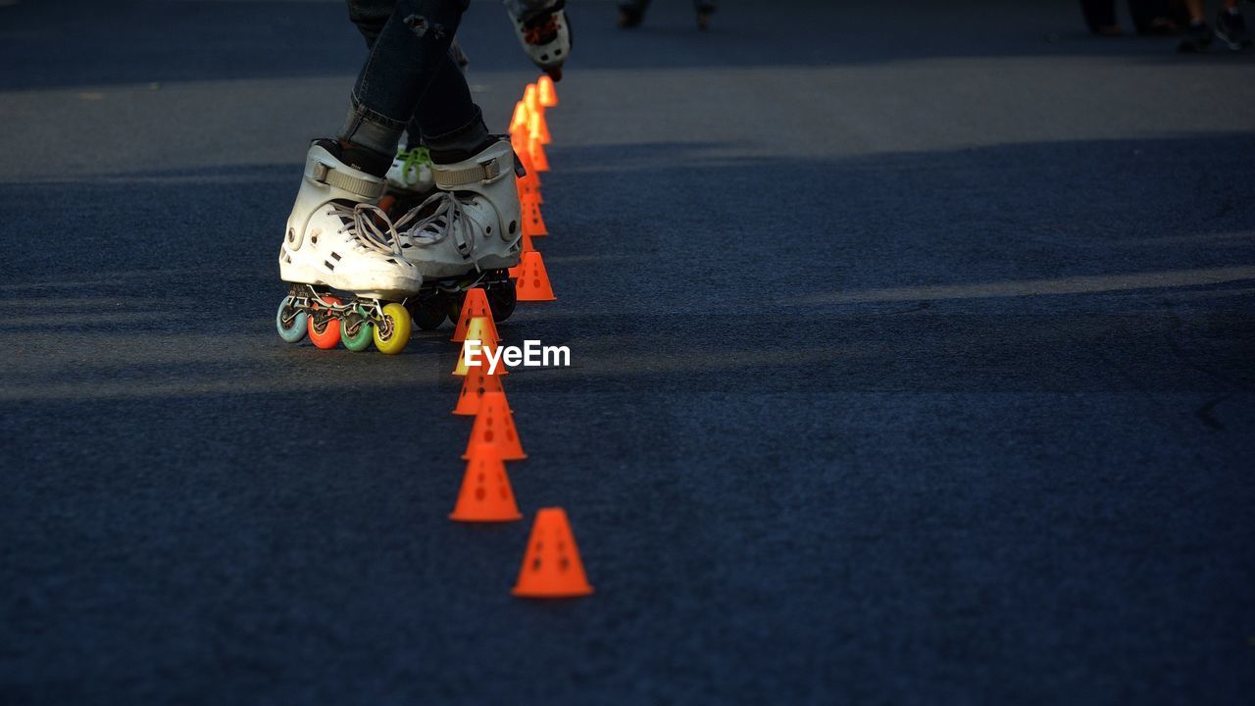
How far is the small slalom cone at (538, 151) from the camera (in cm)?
1742.2
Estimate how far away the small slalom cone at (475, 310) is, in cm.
950.8
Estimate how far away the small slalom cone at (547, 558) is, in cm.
597.3
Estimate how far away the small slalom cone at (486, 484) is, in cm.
677.7
